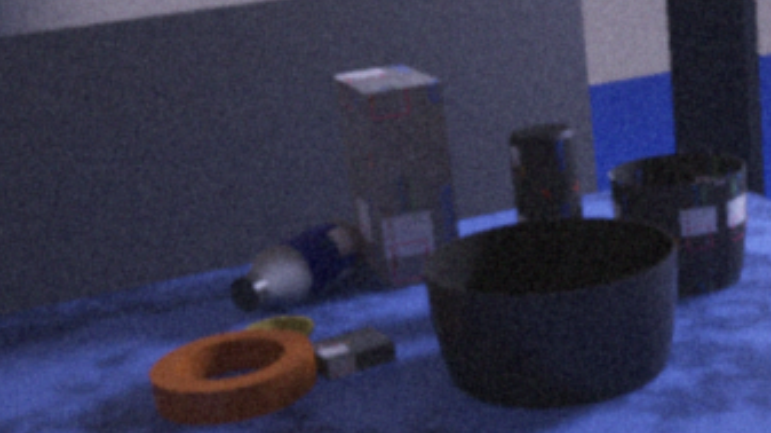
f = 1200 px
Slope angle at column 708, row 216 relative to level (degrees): 88
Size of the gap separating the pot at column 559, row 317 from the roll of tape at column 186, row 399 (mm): 89
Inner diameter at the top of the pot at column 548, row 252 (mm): 167
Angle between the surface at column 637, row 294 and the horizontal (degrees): 89
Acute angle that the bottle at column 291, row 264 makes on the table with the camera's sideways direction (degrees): 56
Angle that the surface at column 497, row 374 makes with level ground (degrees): 80
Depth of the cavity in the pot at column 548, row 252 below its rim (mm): 73
